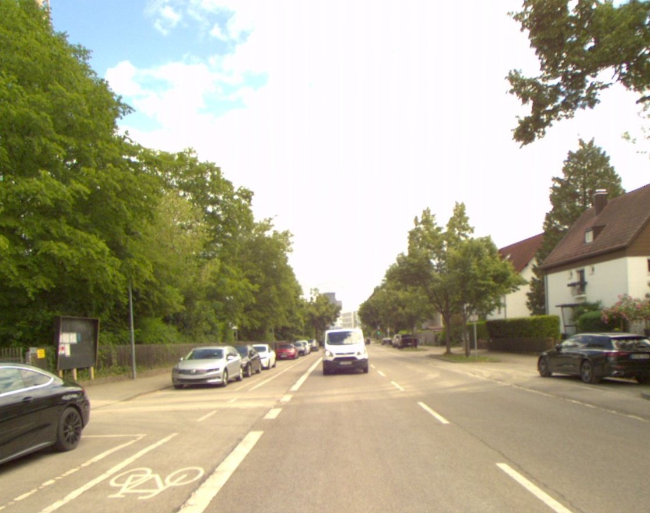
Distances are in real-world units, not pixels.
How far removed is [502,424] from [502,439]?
4.54 ft

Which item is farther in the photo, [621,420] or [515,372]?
[515,372]

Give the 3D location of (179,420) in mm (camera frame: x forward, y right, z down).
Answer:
(11190, -3167, 3579)

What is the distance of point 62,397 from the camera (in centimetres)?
764

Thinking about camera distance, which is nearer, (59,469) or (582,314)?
(59,469)

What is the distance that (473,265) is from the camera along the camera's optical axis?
29421mm

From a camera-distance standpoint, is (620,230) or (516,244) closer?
(620,230)

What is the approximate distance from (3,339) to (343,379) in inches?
450

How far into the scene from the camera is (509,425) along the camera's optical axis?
889 cm

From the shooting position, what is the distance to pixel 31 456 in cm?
661

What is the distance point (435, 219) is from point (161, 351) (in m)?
22.8

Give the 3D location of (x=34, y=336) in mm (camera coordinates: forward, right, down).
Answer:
(16548, -9094, 2557)

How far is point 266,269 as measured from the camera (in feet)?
178

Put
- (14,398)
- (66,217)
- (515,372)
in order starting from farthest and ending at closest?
(515,372), (66,217), (14,398)

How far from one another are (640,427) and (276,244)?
1778 inches

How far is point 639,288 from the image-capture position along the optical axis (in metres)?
31.8

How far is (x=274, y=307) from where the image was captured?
176 ft

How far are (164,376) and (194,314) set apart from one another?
8.70 meters

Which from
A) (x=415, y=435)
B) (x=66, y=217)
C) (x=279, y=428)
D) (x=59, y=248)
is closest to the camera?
(x=415, y=435)

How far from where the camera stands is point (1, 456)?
5.95 meters

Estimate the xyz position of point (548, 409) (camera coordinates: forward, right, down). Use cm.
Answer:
(1052, 462, 314)

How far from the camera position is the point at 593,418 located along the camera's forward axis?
915cm

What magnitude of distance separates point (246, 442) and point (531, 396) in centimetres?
770
